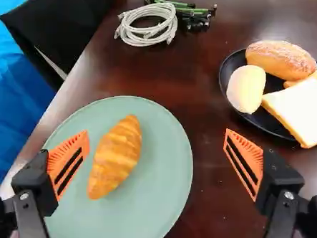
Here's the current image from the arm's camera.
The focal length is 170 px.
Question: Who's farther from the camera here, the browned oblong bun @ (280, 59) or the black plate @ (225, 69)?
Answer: the black plate

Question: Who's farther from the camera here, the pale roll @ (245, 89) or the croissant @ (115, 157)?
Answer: the pale roll

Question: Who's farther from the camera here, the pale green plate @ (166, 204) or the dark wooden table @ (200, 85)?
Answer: the dark wooden table

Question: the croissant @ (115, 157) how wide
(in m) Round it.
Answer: roughly 0.07 m

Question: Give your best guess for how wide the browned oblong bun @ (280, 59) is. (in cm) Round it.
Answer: roughly 7 cm

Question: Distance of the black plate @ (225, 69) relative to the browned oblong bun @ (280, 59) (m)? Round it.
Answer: roughly 0.11 m

